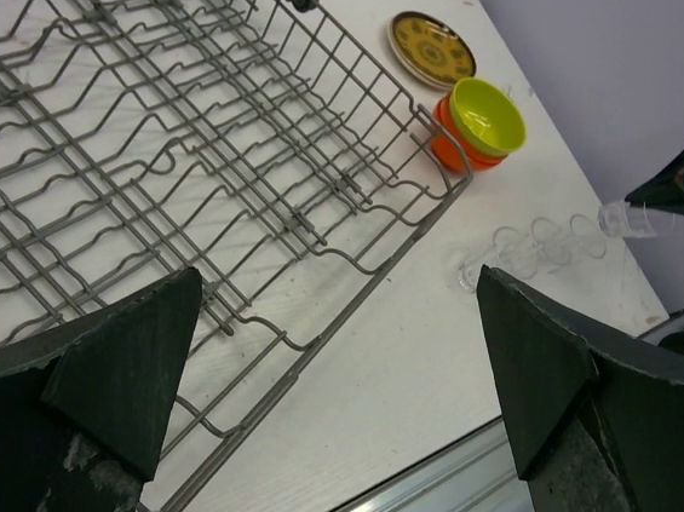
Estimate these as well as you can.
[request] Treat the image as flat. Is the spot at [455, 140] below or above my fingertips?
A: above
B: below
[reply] A
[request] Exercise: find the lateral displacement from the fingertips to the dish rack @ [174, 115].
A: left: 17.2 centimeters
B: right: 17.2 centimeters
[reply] A
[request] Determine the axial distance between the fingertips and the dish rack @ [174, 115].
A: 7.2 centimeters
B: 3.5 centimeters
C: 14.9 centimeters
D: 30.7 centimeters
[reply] D
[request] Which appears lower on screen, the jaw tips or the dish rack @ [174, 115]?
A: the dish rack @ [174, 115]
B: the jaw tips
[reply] B
